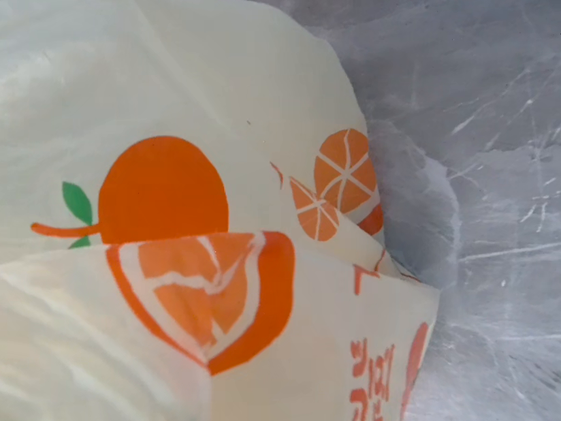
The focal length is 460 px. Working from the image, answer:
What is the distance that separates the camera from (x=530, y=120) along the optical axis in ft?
0.858

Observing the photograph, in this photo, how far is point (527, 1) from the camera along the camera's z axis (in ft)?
0.862

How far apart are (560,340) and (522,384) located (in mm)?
27

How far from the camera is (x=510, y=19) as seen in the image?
26.5 cm

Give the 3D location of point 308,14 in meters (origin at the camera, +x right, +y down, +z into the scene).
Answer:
(0.014, -0.119, 0.312)

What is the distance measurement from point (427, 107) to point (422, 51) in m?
0.030

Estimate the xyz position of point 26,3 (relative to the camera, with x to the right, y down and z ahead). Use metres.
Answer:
(-0.066, -0.051, 0.108)

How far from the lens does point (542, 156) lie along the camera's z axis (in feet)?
0.850

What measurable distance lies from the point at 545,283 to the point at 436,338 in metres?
0.056

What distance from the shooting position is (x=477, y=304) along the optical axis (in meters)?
0.269

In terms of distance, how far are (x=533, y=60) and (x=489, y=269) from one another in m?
0.098

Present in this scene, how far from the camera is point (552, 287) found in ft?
0.841

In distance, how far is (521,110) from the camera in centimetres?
26.3

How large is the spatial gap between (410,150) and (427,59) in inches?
1.85

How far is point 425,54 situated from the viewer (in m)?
0.282

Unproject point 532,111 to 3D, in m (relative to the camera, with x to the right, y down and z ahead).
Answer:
(0.117, -0.045, 0.261)

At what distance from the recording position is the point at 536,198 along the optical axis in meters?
0.259
